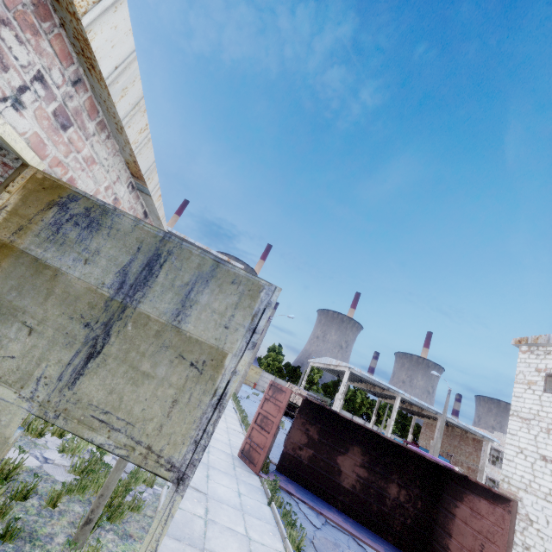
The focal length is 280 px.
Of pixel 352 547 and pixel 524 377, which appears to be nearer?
pixel 352 547

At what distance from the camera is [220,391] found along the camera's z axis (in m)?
2.34

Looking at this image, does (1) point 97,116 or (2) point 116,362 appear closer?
(2) point 116,362

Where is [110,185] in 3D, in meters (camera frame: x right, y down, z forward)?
(-2.41, -1.32, 4.04)

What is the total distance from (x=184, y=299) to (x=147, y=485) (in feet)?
19.5

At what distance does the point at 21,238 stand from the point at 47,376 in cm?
126

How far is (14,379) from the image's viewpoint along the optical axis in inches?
84.9

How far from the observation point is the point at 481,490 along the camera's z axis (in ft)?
27.1

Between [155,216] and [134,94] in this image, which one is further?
[155,216]

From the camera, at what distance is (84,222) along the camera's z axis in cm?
259

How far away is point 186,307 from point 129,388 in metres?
0.78

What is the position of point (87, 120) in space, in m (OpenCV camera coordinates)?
(-2.11, -1.74, 3.09)

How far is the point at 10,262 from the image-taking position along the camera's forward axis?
2400 mm

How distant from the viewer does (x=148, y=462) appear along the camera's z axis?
2121 millimetres

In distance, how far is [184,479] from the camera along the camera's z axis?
212 cm

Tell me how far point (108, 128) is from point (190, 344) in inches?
117

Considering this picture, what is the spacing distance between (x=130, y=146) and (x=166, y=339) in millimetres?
2743

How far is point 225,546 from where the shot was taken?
538cm

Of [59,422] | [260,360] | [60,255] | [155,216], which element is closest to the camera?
[59,422]

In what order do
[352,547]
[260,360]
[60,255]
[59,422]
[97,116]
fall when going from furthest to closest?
1. [260,360]
2. [352,547]
3. [97,116]
4. [60,255]
5. [59,422]

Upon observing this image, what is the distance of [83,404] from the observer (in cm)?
217

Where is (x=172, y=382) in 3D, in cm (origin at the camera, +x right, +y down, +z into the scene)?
(-87, 89, 230)

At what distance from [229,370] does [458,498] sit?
10939 millimetres
